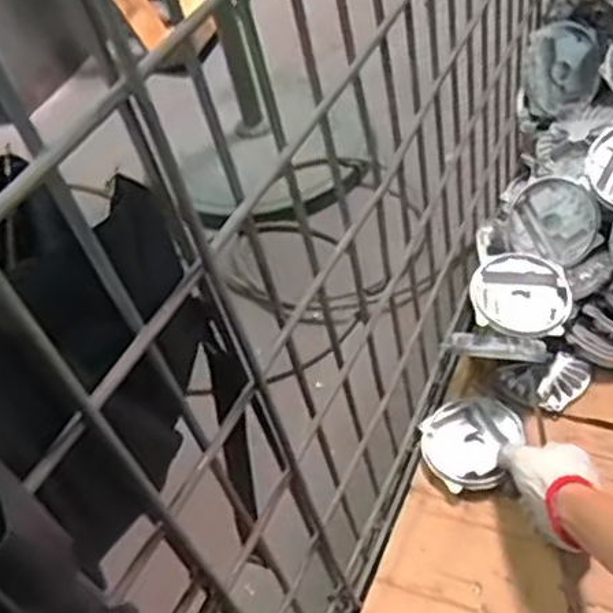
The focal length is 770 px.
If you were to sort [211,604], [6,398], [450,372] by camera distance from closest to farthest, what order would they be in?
[6,398]
[211,604]
[450,372]

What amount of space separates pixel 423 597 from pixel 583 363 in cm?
31.5

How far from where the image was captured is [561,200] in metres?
0.883

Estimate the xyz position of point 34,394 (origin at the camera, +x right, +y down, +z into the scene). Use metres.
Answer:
(-0.111, 0.037, 0.337)

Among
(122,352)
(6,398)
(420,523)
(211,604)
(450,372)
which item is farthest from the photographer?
(450,372)

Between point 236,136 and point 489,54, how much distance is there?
673 mm

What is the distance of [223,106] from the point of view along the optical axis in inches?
57.09

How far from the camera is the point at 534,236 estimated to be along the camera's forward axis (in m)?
0.911

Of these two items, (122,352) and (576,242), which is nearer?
(122,352)

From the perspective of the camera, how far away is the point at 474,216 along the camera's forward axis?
883mm

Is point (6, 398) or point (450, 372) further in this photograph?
point (450, 372)

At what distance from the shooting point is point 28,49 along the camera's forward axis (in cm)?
176.9

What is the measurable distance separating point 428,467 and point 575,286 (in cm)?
26.4

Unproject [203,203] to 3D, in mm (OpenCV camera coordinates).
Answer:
(-174, -176, 1405)

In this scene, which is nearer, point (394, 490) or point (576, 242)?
point (394, 490)

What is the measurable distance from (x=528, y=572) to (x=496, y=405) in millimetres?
182

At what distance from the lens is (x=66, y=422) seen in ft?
1.137

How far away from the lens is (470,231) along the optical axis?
87.9 cm

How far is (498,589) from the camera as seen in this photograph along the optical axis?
2.289ft

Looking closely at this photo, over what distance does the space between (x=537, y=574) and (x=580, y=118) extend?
1.821 ft

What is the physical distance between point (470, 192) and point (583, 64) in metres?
0.259

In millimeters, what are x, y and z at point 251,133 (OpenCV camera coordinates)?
(-93, -305, 1442)

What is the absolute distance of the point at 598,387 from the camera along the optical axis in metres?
0.810
